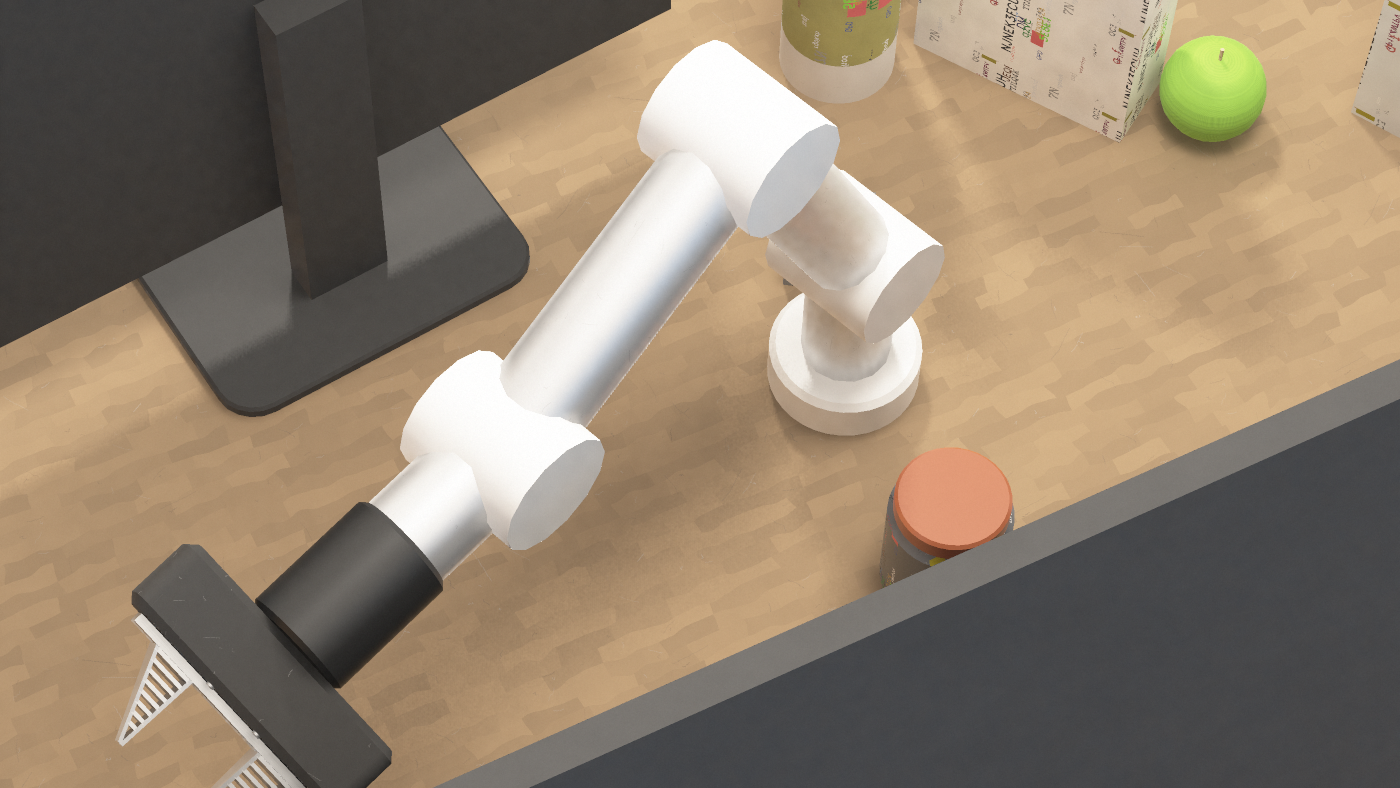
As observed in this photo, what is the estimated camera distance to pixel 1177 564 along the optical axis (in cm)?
180.4

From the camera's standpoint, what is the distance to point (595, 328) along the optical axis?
5.886ft

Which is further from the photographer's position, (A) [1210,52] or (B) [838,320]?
(A) [1210,52]

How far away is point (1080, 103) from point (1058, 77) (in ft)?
0.077

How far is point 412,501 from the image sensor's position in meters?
1.780

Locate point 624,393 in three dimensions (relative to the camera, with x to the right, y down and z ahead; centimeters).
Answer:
(-4.7, 0.0, 217.0)

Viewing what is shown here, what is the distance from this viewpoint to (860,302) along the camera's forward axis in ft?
6.662

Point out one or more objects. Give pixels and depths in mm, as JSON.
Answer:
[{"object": "monitor", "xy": [266, 170], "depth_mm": 2102}]

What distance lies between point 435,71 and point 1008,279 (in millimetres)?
387

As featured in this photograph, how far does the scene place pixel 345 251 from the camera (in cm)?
216.9

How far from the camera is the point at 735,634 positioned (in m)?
2.083

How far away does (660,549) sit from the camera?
211.2 centimetres

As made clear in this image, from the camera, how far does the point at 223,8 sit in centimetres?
195.9

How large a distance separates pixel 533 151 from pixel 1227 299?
0.454 metres

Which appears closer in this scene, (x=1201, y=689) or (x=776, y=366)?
(x=1201, y=689)

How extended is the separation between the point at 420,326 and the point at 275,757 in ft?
1.536

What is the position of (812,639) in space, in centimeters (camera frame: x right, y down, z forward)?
(5.4, 11.8, 169.0)

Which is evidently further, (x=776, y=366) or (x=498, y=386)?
(x=776, y=366)
